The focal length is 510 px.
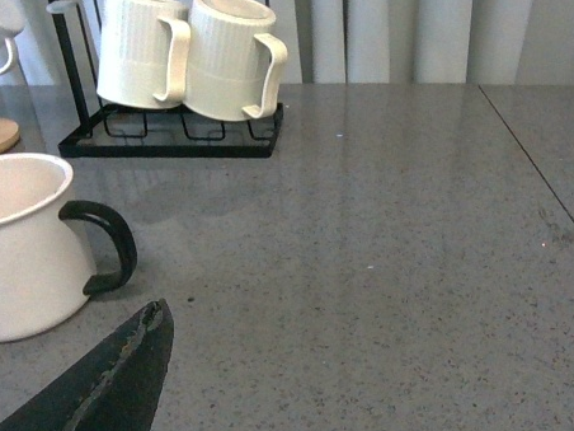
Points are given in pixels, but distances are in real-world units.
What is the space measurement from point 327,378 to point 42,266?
6.91 inches

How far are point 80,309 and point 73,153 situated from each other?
0.859ft

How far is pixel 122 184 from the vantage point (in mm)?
493

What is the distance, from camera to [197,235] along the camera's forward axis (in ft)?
1.34

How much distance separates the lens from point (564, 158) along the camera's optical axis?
1.646 ft

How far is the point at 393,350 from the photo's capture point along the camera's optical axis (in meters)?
0.30

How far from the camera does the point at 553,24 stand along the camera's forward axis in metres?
0.69

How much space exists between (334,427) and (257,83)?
32.2 centimetres

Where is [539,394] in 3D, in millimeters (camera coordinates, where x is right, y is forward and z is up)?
(135, 265, -96)

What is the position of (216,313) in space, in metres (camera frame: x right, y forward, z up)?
(-0.045, 0.333, -0.063)

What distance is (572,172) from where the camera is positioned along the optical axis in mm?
474

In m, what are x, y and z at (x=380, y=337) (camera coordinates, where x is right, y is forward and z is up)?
(0.057, 0.307, -0.074)

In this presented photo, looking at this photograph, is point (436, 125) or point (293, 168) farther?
point (436, 125)

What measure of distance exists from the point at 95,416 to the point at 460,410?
0.760ft

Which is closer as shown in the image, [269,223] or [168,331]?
[168,331]

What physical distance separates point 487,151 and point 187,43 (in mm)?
321

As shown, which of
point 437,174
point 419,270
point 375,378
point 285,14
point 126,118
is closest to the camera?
point 375,378

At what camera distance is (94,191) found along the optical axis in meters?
0.48

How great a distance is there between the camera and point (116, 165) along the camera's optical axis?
1.739ft

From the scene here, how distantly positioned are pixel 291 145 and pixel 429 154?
5.88 inches

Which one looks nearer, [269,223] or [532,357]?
[532,357]

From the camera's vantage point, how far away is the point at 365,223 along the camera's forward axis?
0.42 metres

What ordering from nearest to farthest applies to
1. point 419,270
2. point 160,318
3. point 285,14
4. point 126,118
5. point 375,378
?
point 160,318 → point 375,378 → point 419,270 → point 126,118 → point 285,14
